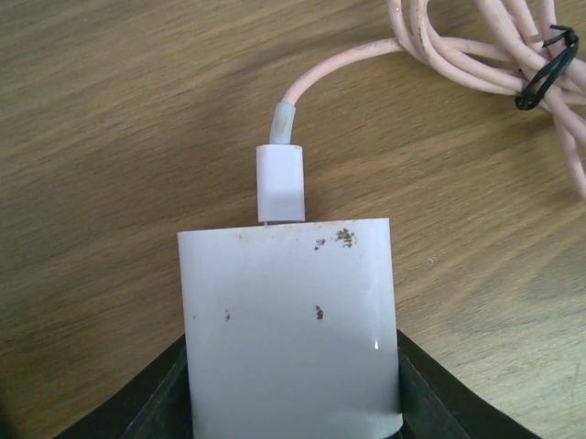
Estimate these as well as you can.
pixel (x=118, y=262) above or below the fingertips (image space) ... above
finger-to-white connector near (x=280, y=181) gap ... 0.05 m
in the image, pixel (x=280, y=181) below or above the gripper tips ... above
